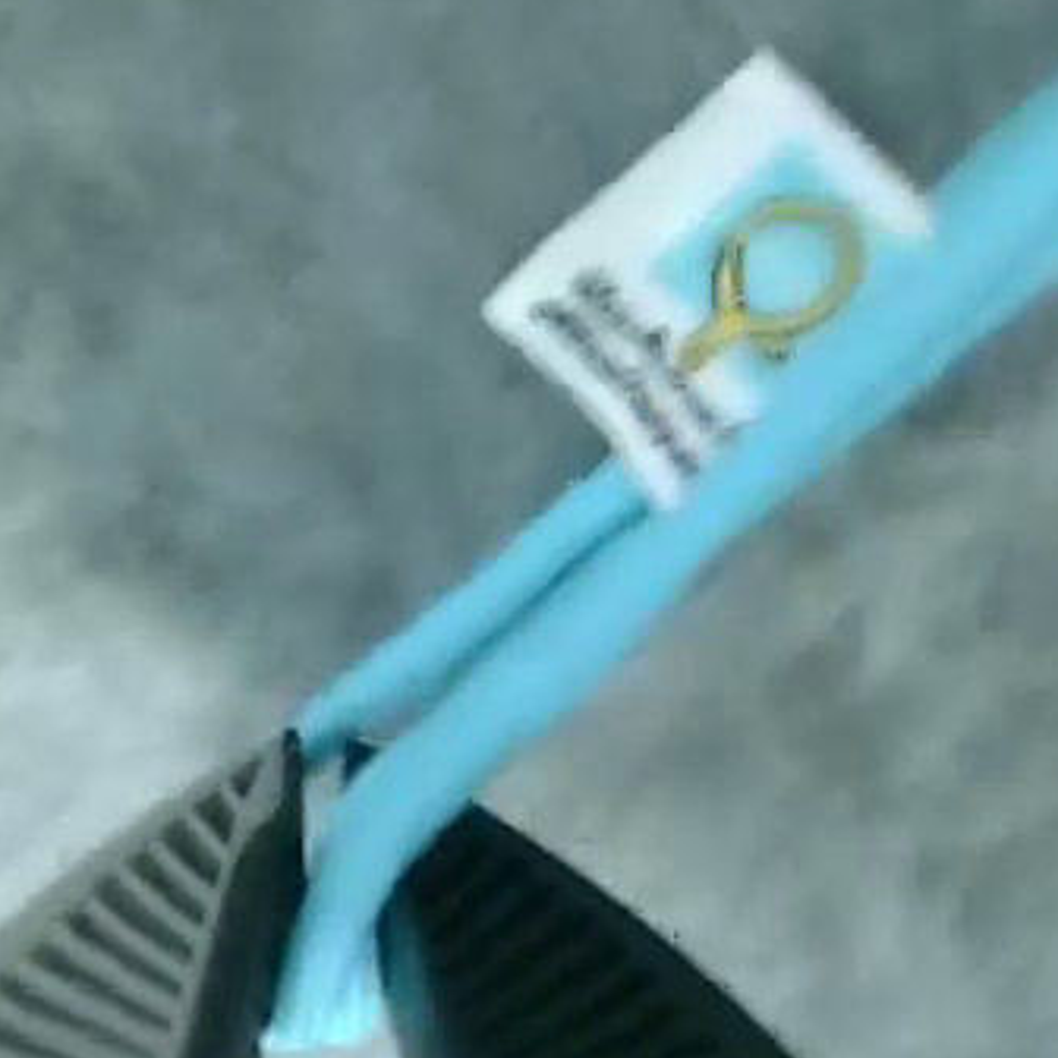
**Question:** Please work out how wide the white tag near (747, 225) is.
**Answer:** The white tag near (747, 225) measures 0.7 inches across.

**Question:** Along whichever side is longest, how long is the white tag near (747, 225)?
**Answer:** The estimated length of the white tag near (747, 225) is 1.1 inches.

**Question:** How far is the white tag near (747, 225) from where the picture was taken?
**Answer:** The white tag near (747, 225) has a depth from the camera of 4.3 inches.

